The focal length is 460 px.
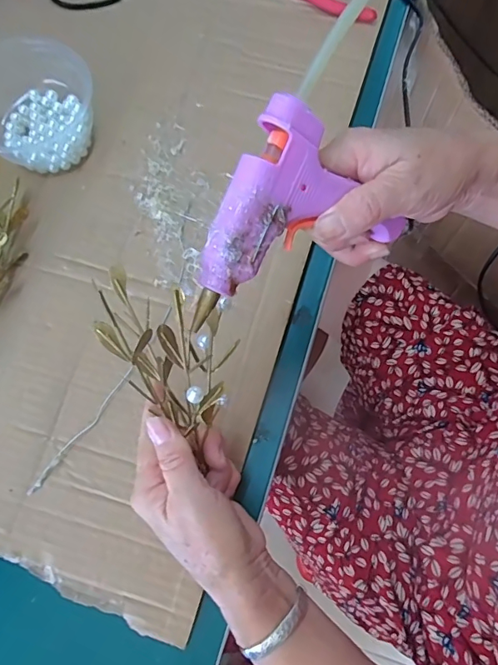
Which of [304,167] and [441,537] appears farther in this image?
[441,537]

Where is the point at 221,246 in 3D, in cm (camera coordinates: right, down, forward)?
(-1.2, -4.2, 23.9)

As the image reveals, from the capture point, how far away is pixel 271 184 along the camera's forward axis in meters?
0.24

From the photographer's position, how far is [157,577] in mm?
328

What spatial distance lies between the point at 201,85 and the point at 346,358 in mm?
352

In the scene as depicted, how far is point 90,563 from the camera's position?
334 mm

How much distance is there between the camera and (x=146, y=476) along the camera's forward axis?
0.29m

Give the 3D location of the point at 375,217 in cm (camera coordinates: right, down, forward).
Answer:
(6.9, -6.1, 25.2)

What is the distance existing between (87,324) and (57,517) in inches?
5.92

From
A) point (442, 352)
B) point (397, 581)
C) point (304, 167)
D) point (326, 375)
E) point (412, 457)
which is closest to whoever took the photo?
point (304, 167)

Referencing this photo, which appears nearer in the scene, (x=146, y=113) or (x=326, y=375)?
(x=146, y=113)

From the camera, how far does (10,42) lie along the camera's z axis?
0.44 metres

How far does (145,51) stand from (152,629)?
0.51 m

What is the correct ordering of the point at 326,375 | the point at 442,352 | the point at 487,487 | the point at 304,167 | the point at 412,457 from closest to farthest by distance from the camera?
the point at 304,167
the point at 487,487
the point at 412,457
the point at 442,352
the point at 326,375

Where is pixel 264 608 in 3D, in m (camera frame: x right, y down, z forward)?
(0.010, 0.168, 0.270)

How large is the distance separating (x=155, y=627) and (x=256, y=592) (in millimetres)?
96

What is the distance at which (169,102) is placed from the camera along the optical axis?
0.46 meters

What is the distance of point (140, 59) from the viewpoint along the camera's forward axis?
0.48 m

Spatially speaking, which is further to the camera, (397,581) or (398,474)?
(398,474)

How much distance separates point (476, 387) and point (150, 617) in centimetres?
37.6

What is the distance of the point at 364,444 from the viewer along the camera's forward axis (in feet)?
1.62

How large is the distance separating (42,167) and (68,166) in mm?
21

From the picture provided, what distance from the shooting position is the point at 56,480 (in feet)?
1.17
